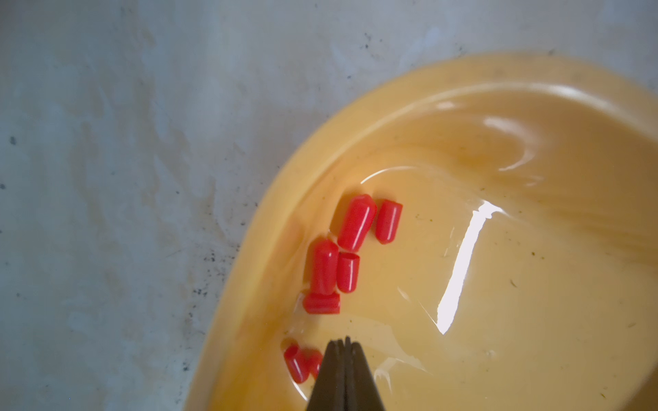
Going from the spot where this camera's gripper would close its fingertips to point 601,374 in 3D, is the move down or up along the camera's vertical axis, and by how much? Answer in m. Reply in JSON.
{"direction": "down", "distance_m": 0.027}

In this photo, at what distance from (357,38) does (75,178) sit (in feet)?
0.45

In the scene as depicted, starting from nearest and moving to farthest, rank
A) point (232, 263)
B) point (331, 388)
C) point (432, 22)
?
point (331, 388)
point (432, 22)
point (232, 263)

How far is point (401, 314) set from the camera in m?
0.11

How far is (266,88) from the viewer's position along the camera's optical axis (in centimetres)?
9.5

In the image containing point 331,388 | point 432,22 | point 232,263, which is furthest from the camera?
point 232,263

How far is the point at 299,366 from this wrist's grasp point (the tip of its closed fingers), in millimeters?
37

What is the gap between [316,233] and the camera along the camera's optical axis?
4.14 inches

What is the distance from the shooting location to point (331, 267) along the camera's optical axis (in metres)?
0.10

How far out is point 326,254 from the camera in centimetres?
10.1

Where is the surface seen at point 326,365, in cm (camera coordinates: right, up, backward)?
(-0.3, -4.7, -7.7)

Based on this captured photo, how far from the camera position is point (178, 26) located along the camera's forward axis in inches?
3.56

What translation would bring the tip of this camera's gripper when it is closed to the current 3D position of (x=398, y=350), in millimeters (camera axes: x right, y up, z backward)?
(32, -14, -24)

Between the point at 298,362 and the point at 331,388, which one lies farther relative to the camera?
the point at 298,362

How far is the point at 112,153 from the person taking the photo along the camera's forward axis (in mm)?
101

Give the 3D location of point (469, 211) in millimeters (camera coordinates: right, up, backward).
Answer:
(59, 2, -102)

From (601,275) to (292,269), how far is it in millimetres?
146

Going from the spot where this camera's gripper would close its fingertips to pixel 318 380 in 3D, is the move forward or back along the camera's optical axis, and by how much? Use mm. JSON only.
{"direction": "back", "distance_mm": 24}

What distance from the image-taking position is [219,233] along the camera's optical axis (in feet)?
0.36

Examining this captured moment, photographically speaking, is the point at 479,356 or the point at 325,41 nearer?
the point at 325,41

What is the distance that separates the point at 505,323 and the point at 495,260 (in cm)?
3.3

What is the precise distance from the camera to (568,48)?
9.0cm

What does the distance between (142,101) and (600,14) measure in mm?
184

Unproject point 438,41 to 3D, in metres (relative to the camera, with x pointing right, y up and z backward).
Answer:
(0.040, 0.064, -0.090)

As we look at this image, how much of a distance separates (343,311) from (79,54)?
152 millimetres

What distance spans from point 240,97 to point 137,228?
0.249 ft
